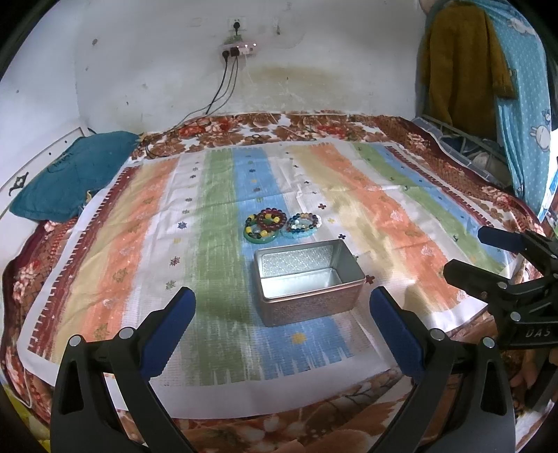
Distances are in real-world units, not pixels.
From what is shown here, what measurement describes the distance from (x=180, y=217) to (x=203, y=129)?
0.679 m

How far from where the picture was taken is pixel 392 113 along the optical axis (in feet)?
3.606

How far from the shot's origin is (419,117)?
106.9 centimetres

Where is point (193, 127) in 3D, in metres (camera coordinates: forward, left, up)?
(0.920, 0.447, 0.515)

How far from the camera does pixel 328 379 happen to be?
207mm

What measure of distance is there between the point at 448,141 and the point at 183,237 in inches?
55.10

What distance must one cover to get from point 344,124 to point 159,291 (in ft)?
3.557

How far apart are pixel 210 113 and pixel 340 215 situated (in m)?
0.885

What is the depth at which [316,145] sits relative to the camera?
83.8 cm

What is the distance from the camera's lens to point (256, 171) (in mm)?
643

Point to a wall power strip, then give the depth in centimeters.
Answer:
(242, 47), 70.3 centimeters

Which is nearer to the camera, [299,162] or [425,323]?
[425,323]

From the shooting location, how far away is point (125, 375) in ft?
0.143

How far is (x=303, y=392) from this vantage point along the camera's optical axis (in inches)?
7.74

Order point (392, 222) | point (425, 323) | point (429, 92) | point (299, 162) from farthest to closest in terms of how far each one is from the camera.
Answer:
point (429, 92)
point (299, 162)
point (392, 222)
point (425, 323)

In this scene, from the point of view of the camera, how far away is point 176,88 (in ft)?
2.643

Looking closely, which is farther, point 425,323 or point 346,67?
point 346,67

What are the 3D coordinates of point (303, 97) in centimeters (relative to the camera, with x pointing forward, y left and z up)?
(98.0, -11.2, 70.5)

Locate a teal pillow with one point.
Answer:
(75, 173)
